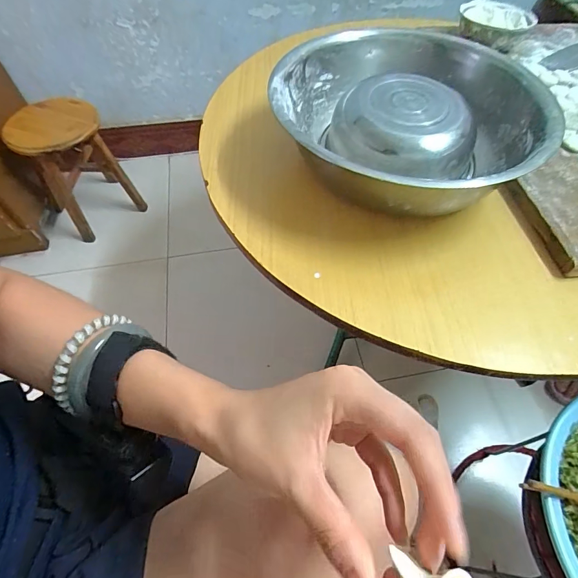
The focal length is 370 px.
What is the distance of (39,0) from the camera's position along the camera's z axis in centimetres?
105.5

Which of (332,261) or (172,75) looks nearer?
(332,261)

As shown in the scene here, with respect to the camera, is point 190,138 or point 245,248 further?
point 190,138

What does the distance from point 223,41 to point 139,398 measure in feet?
3.897

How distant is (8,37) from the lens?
1156 mm

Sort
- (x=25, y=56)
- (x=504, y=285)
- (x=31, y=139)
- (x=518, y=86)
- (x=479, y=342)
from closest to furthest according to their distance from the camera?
(x=479, y=342) < (x=504, y=285) < (x=518, y=86) < (x=31, y=139) < (x=25, y=56)

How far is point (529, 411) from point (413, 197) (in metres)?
0.676

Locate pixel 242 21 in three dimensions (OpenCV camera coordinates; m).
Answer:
(-0.130, -0.758, 1.049)

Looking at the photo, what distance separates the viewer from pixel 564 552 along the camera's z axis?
41.3cm

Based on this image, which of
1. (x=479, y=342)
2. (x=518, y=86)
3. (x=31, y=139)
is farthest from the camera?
(x=31, y=139)

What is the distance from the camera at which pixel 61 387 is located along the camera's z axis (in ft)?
0.887

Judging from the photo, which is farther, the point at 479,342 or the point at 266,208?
the point at 266,208

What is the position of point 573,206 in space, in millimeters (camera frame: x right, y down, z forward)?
(375, -109, 465)

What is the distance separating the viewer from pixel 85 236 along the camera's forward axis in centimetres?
119.0

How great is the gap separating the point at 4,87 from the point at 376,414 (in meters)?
1.466

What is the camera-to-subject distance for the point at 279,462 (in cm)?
18.9

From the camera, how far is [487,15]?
0.653 meters

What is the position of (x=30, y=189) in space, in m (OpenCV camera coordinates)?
(-0.762, -0.296, 1.149)

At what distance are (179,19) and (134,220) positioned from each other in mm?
607

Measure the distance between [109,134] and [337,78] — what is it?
0.999m

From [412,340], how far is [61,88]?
4.595ft

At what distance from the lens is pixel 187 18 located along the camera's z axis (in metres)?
1.079

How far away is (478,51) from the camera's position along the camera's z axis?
0.520m
